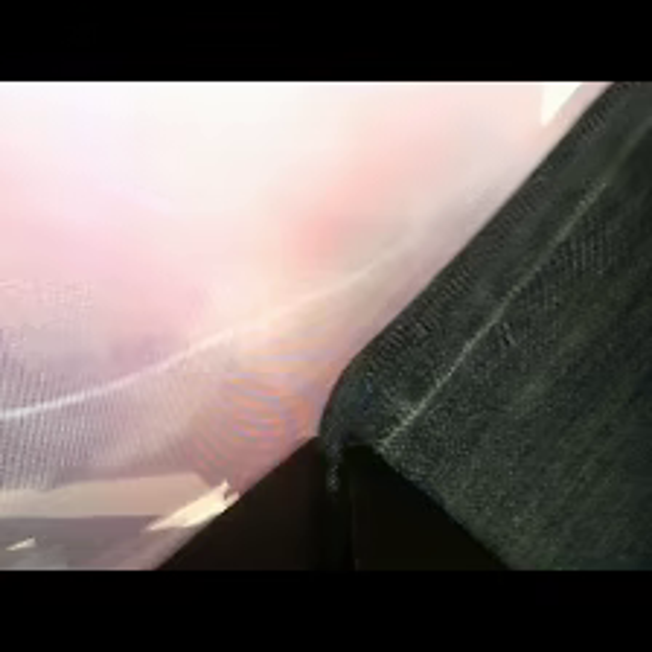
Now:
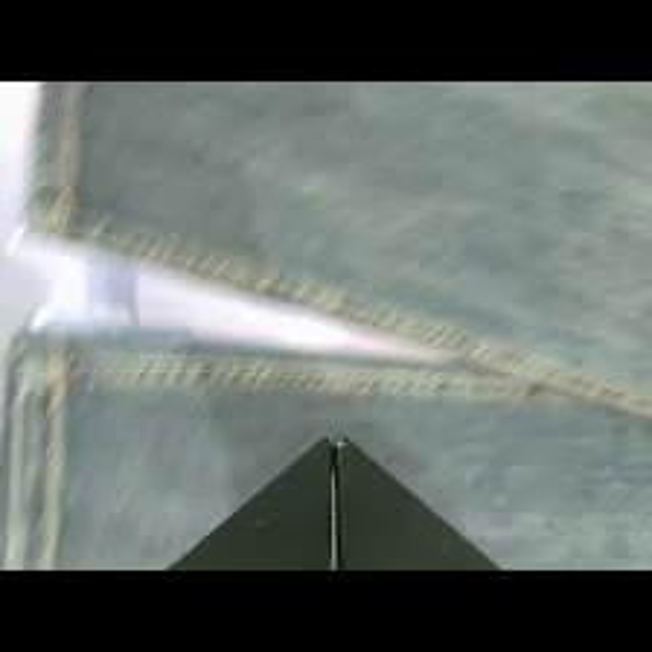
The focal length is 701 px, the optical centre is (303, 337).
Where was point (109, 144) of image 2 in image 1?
out of view
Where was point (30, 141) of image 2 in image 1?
out of view
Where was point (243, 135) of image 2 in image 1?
out of view
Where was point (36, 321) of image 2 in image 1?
out of view
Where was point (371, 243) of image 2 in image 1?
out of view
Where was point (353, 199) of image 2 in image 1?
out of view
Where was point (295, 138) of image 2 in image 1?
out of view
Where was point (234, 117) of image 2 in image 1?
out of view
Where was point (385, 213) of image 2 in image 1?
out of view
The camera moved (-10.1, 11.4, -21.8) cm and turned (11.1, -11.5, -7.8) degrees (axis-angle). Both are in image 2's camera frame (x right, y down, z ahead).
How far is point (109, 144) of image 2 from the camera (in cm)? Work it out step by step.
Match in image 1: out of view, so can't triangulate
Depth by eye ≈ 31.8 cm
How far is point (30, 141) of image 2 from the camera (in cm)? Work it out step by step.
Match in image 1: out of view, so can't triangulate
Depth by eye ≈ 30.7 cm
